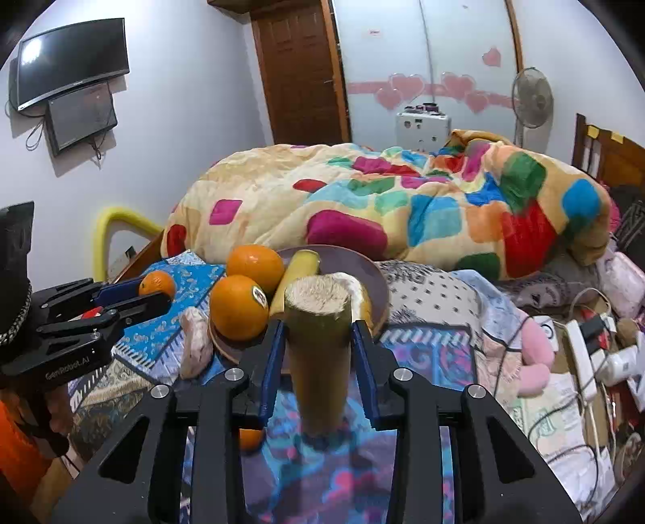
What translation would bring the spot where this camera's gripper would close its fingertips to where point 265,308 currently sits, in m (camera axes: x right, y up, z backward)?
(-0.046, -0.001, -0.092)

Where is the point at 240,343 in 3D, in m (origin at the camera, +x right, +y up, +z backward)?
(-0.072, -0.073, -0.225)

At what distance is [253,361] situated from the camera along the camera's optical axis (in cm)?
8.2

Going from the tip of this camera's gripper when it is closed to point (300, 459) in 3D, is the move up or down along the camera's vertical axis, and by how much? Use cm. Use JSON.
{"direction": "down", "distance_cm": 10.4}

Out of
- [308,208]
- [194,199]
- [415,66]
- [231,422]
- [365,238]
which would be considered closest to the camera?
[231,422]

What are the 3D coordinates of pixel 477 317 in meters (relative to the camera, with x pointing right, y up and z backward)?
(0.178, -0.055, -0.229)

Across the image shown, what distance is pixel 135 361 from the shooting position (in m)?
0.23

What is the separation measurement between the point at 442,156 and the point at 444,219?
59.0cm

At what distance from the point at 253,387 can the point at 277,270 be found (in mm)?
202

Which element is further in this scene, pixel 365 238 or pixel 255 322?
pixel 365 238

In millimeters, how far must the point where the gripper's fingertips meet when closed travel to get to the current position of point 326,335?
29

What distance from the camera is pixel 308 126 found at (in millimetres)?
2362

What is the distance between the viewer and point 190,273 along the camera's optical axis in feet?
1.20

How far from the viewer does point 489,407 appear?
0.05 meters

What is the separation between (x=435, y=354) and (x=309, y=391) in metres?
0.13

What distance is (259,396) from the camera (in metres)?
0.07

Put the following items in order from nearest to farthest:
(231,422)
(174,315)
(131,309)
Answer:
(231,422) < (131,309) < (174,315)

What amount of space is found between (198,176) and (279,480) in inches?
76.27

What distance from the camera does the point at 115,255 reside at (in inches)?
40.73

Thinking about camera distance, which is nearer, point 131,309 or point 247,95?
point 131,309

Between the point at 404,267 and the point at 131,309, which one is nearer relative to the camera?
the point at 131,309

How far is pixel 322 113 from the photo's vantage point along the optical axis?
7.292 feet

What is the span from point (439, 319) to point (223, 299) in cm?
20.6

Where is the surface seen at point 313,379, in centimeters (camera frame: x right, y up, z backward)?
(-0.1, -5.5, -11.5)

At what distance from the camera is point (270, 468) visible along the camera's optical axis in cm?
13.6

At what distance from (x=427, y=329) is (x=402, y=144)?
158.5cm

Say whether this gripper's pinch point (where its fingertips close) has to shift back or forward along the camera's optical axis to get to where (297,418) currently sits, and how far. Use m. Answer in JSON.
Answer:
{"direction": "forward", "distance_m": 0.042}
